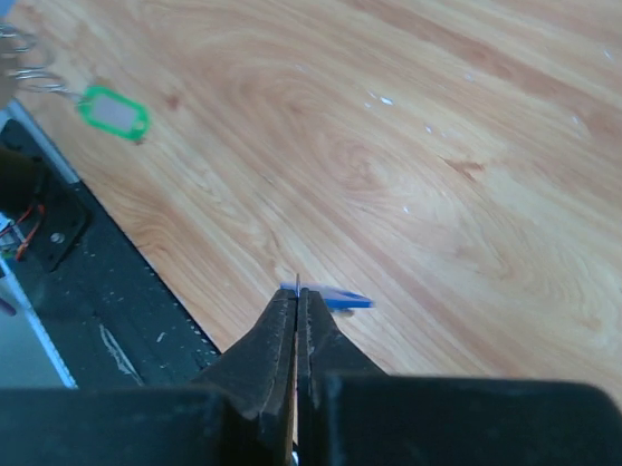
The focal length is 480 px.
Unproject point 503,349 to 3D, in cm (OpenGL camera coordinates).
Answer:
(10.5, -6.4, -26.4)

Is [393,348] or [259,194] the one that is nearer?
[393,348]

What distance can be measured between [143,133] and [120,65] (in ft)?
0.299

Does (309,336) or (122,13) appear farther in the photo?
(122,13)

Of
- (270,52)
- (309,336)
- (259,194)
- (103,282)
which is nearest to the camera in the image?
(309,336)

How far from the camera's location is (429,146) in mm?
308

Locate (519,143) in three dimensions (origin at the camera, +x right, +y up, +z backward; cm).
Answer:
(12.2, 5.2, -28.4)

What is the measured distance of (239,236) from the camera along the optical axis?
0.359 m

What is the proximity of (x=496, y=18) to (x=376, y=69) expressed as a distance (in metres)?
0.080

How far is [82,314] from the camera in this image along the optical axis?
0.408m

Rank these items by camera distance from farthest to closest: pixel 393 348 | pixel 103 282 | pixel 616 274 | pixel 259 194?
pixel 103 282, pixel 259 194, pixel 393 348, pixel 616 274

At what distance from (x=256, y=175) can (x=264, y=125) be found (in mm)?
41

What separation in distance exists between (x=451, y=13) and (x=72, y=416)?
347 millimetres

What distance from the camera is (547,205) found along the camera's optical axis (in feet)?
0.887

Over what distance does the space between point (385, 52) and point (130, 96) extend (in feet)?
0.824

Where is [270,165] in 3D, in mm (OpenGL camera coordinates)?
(-30, 50, -360)

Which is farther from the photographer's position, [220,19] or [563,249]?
[220,19]

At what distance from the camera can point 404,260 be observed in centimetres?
29.9

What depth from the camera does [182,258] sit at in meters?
0.379

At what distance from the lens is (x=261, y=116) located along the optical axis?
14.74 inches

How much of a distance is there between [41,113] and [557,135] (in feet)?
1.630

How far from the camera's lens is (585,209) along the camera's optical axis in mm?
261

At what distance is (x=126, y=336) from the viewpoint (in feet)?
1.258
